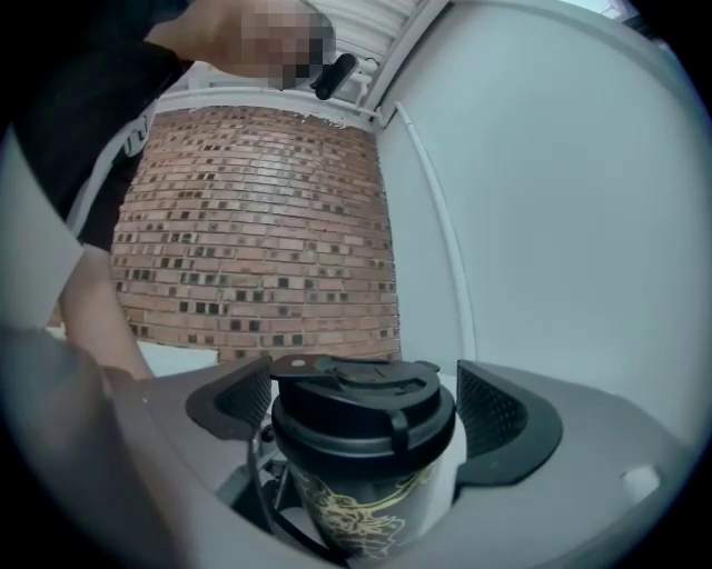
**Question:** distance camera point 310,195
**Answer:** roughly 81.3 centimetres

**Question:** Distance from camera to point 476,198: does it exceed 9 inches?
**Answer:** yes

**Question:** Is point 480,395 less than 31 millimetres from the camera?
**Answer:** no

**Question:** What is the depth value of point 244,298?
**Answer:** roughly 59.9 centimetres

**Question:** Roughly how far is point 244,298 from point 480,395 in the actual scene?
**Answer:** roughly 75.7 centimetres

